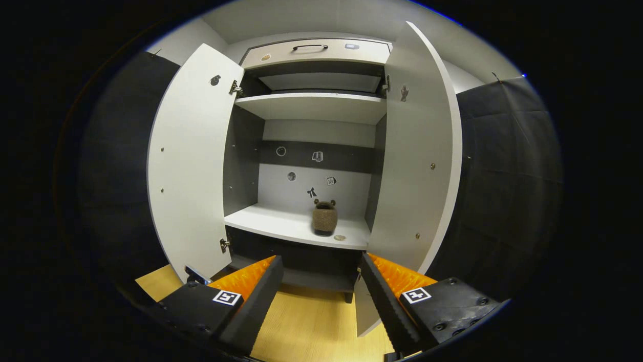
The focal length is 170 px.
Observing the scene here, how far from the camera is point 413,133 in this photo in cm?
23.4

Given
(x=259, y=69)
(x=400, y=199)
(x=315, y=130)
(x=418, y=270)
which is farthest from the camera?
(x=315, y=130)

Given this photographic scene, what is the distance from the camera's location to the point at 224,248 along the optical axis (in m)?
0.459

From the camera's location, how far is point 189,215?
315mm

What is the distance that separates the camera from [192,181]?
327 mm

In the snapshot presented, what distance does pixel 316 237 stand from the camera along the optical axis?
443 millimetres

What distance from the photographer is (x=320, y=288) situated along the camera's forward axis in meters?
0.426

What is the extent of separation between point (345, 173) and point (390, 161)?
0.336m

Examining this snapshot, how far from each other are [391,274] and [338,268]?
543 mm

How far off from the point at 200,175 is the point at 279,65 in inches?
18.85

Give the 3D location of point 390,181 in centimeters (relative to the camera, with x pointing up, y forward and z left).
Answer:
(-0.1, 33.3, -14.9)

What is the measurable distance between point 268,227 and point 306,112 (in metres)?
0.475

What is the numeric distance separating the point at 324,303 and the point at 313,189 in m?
0.531

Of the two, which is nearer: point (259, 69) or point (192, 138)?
point (192, 138)

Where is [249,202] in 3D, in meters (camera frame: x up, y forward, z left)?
(-0.104, 0.656, 0.311)

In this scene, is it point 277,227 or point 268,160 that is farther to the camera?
point 268,160

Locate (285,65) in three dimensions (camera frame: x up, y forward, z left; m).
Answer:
(0.457, 0.422, 0.122)

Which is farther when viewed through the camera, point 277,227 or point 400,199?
point 277,227

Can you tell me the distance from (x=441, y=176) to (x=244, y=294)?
22.4 centimetres

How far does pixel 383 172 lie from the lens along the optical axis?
0.384 meters

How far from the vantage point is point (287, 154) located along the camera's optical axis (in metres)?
0.695

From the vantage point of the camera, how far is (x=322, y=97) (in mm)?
413

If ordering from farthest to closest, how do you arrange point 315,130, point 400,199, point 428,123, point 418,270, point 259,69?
point 315,130 > point 259,69 > point 400,199 > point 428,123 > point 418,270
